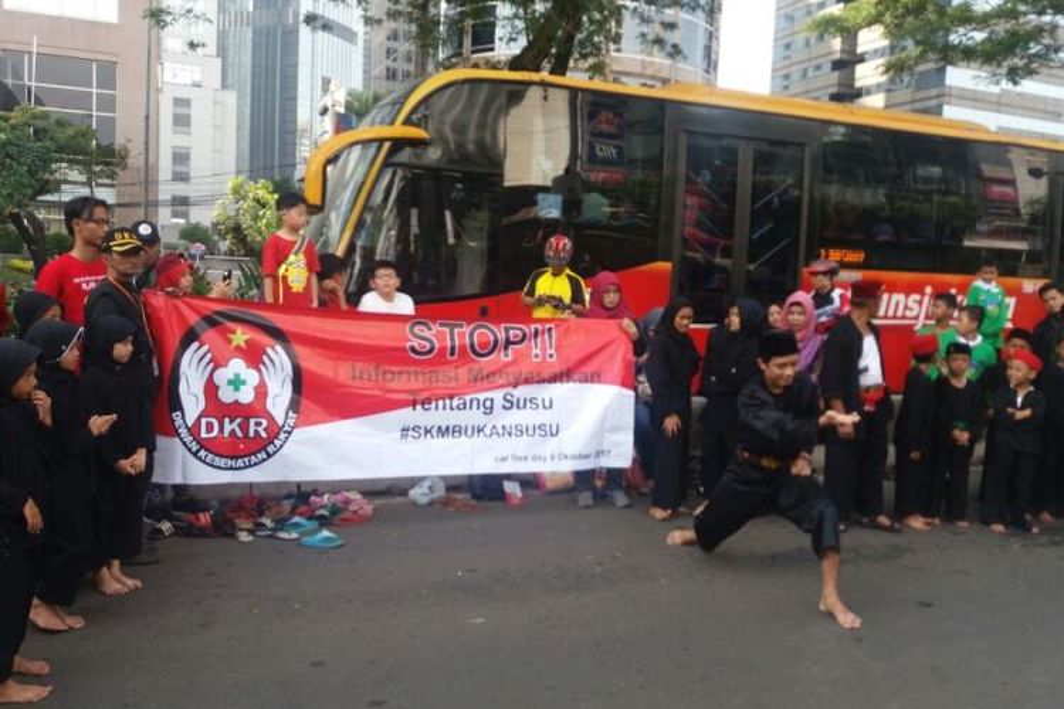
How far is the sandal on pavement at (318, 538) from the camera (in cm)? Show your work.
Edge pixels: (300, 537), (343, 541)
True span ≈ 26.7 cm
Span in the image = √((343 − 300)² + (541 − 537)²) = 43 px
Focal length ≈ 930 px
Distance = focal length × true span / span in the image = 930 × 26.7 / 43 = 577.5 cm
